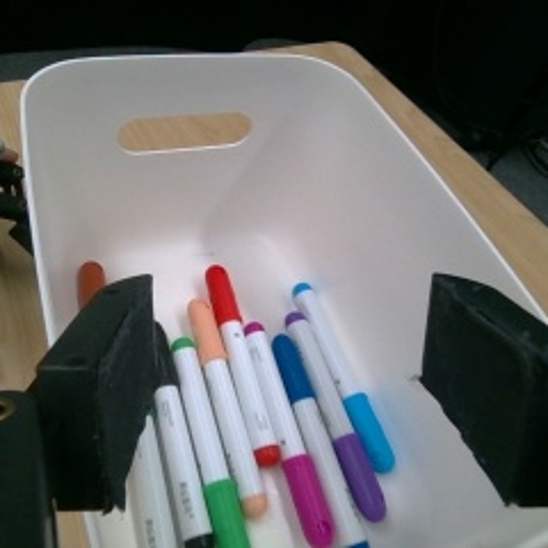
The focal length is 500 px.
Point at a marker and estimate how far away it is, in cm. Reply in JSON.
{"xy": [222, 302], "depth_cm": 32.3}
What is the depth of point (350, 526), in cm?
25.7
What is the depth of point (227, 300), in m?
0.324
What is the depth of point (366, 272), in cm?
30.7
